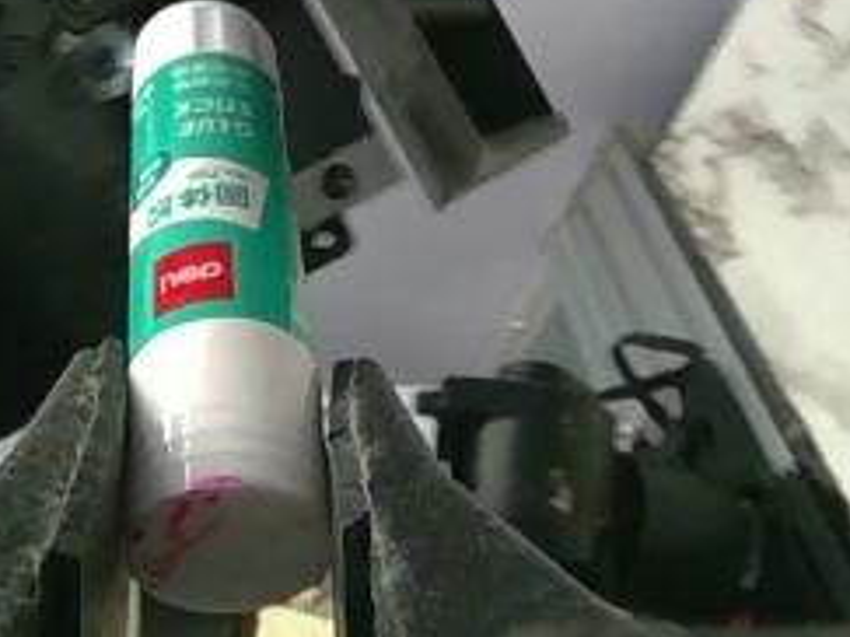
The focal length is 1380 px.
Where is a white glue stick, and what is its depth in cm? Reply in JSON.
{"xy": [222, 383], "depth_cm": 12.6}
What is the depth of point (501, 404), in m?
0.518
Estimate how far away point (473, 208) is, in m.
0.822
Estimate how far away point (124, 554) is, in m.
0.119
